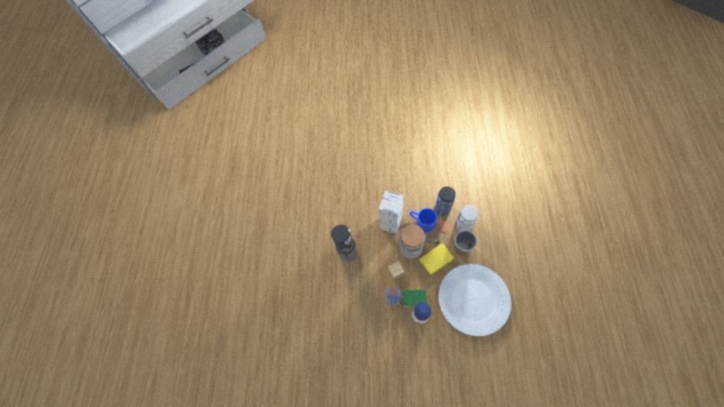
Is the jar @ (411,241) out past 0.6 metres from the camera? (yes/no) yes
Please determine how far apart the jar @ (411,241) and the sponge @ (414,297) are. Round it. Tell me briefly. Going straight from the jar @ (411,241) to the sponge @ (414,297) covers 0.2 metres.
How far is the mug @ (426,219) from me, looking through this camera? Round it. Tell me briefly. The mug @ (426,219) lies at roughly 1.5 metres from the camera.
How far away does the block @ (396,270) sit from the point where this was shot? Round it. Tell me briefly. The estimated depth of the block @ (396,270) from the camera is 1.4 metres.
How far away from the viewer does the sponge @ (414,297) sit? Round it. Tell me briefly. The estimated depth of the sponge @ (414,297) from the camera is 1.3 metres.
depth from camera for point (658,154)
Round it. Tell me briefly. The z-distance from the camera to point (658,154) is 1.5 metres.
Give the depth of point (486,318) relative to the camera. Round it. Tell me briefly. Point (486,318) sits 1.3 metres from the camera.
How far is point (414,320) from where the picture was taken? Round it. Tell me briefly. Looking through the camera, point (414,320) is about 1.3 metres away.
